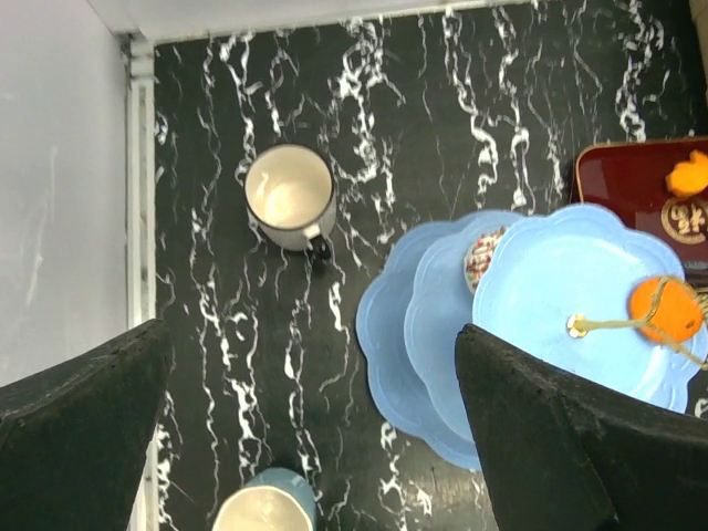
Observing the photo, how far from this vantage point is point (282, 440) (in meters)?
0.501

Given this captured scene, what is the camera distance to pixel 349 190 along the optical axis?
21.90 inches

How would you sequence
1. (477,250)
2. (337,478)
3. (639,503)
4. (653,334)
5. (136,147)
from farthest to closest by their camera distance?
1. (136,147)
2. (337,478)
3. (477,250)
4. (653,334)
5. (639,503)

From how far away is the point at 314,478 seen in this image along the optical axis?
1.620 ft

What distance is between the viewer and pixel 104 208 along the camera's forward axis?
537mm

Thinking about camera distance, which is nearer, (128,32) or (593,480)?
(593,480)

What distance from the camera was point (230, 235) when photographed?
0.546 m

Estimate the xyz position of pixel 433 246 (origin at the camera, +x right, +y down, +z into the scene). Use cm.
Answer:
(6.7, -1.7, 41.6)

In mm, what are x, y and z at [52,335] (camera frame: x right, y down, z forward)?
(-277, 64, 416)

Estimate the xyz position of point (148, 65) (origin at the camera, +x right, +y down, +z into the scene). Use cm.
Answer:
(-26.4, -25.7, 59.6)

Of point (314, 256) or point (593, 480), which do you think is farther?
point (314, 256)

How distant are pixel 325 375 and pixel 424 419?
0.111 metres

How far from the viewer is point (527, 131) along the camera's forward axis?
571 millimetres

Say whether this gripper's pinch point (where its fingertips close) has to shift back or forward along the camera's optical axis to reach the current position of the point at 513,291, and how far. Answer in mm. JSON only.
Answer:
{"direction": "forward", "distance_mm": 168}

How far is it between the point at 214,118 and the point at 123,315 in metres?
0.263

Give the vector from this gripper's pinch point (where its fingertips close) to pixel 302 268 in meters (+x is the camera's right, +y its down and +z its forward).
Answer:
(-0.045, -0.016, 0.390)

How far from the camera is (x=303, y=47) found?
1.951 feet

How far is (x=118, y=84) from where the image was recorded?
603 millimetres

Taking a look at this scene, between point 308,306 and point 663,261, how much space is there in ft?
1.076

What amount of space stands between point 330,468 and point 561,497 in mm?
448

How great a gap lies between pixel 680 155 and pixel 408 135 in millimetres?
302

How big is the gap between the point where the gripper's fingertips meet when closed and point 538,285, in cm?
21.8

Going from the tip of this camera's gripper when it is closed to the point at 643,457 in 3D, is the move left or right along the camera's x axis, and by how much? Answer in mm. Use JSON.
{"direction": "right", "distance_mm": 52}

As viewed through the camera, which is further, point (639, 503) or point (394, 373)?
point (394, 373)

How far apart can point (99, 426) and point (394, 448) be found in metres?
0.443

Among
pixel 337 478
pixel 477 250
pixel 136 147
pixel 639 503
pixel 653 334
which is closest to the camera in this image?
pixel 639 503

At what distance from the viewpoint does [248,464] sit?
49.6cm
